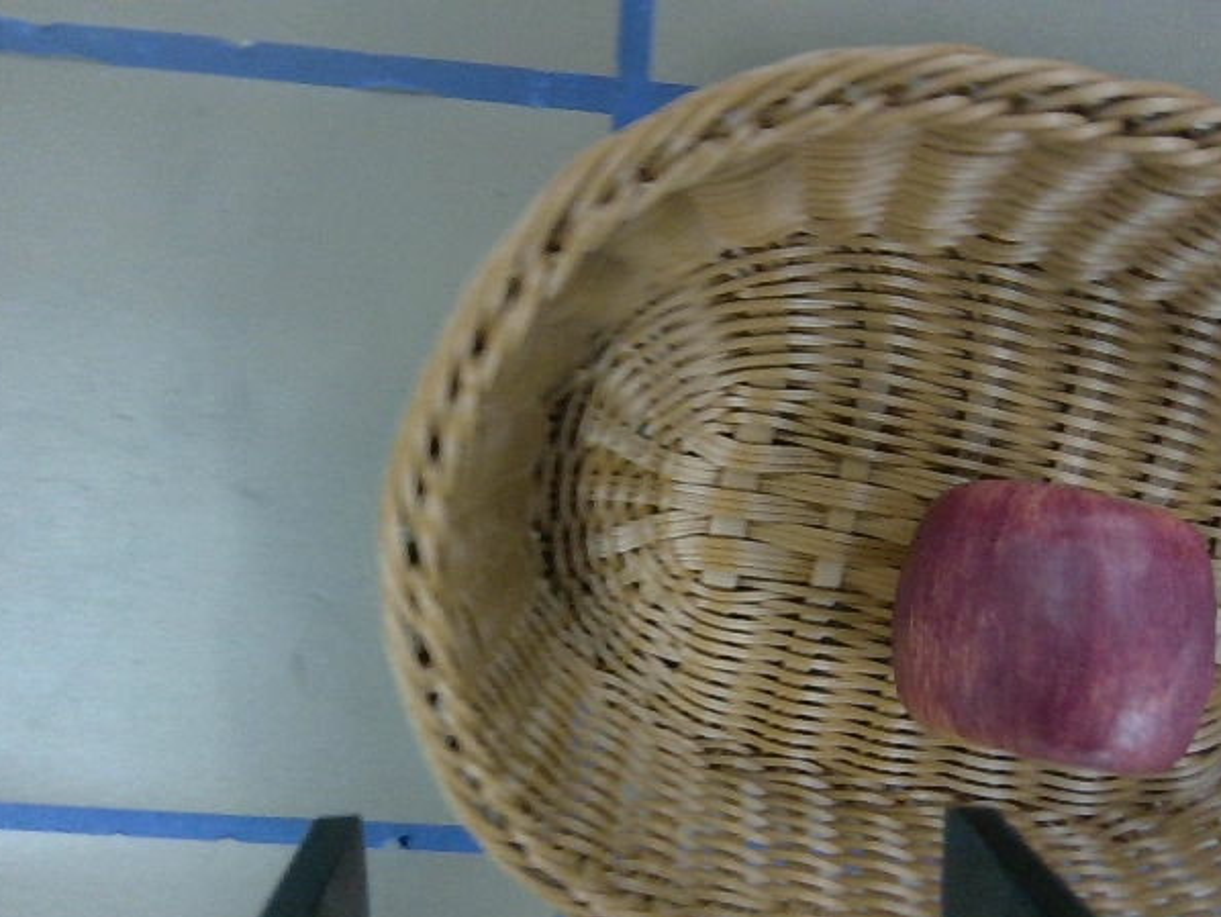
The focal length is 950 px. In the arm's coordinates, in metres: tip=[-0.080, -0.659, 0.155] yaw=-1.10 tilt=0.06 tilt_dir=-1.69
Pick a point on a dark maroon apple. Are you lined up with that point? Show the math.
Dark maroon apple: pixel (1052, 628)
Where the gripper would land: (594, 612)
Error right in the image: about 0.113 m
Error up in the image: about 0.008 m
Image right, in the arm's axes = (cos(yaw), sin(yaw)) = (cos(-1.10), sin(-1.10)) = (0.454, -0.891)
Image up, in the arm's axes = (-sin(yaw), cos(yaw)) = (0.891, 0.454)
Move = error right * image right + error up * image up = 0.113 * (0.454, -0.891) + 0.008 * (0.891, 0.454) = (0.058, -0.097) m
New position = tip + move = (-0.080, -0.659) + (0.058, -0.097) = (-0.022, -0.756) m
Distance to move = sqrt(0.058^2 + (-0.097)^2) = 0.113 m
Lined up (within 0.02 m)? 0.113 >= 0.02, so no
